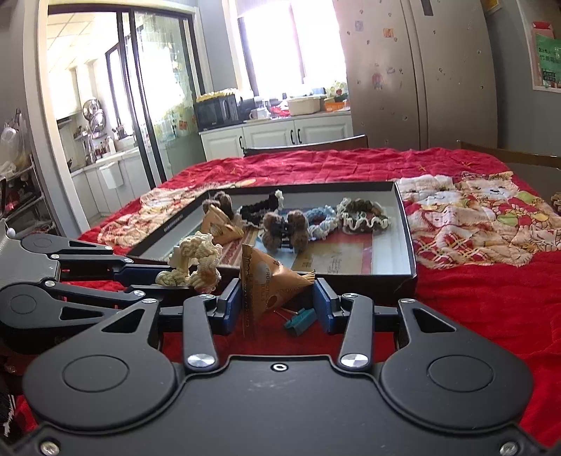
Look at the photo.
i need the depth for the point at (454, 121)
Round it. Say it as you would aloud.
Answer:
One hundred thirteen centimetres.
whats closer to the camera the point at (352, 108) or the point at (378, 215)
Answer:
The point at (378, 215).
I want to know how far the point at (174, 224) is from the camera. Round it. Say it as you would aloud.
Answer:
Thirty-seven centimetres.
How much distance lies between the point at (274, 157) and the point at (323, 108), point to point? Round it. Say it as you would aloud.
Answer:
One hundred thirty-seven centimetres.
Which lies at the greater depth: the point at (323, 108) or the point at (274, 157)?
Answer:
The point at (323, 108).
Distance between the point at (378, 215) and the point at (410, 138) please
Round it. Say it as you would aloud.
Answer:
One hundred twenty-one centimetres.
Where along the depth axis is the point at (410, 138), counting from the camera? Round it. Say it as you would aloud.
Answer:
One hundred twenty-eight centimetres.
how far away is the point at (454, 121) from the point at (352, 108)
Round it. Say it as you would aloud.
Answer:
Sixty centimetres.
